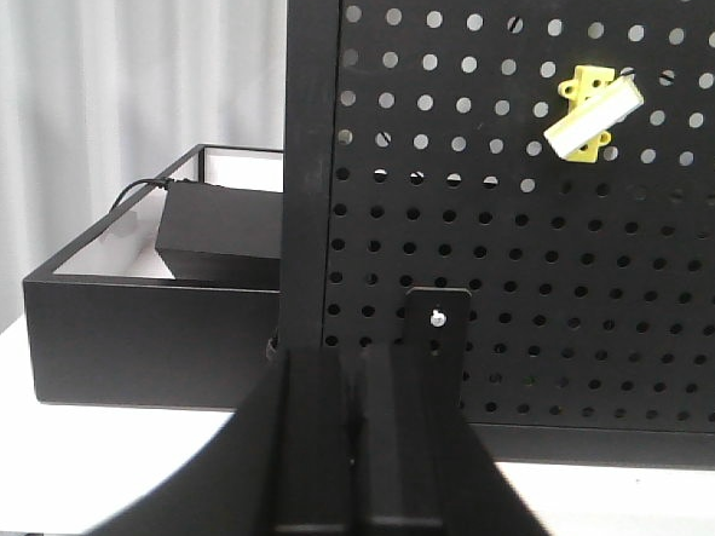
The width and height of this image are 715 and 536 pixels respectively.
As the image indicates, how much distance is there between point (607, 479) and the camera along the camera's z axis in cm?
30.5

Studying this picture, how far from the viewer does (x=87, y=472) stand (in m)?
0.29

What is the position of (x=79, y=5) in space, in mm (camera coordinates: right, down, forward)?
(-420, -397, 883)

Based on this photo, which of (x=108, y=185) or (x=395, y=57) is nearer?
(x=395, y=57)

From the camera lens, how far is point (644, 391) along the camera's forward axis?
0.29 metres

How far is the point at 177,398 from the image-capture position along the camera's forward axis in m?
0.32

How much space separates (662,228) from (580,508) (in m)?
0.14

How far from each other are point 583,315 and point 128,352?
22.6 centimetres

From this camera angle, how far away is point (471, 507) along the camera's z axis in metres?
0.07

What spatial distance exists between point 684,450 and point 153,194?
41.0 centimetres

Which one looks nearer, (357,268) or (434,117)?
(434,117)

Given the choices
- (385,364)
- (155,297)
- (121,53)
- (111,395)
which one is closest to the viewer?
(385,364)

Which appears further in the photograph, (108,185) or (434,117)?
(108,185)

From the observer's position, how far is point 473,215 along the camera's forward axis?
25.8cm

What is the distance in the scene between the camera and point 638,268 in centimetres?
26.8

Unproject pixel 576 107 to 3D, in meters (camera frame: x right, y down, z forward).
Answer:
(0.086, -0.063, 0.233)

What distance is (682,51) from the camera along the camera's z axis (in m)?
0.23

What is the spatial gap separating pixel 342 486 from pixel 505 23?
205 mm

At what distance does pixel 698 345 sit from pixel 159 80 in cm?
87.3

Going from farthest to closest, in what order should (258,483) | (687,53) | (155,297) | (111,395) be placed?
(111,395), (155,297), (687,53), (258,483)

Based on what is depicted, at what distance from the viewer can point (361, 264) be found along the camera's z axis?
0.26 metres

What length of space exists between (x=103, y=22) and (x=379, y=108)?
79.8cm

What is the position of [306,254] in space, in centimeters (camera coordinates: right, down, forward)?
(-2.2, -0.6, 26.0)
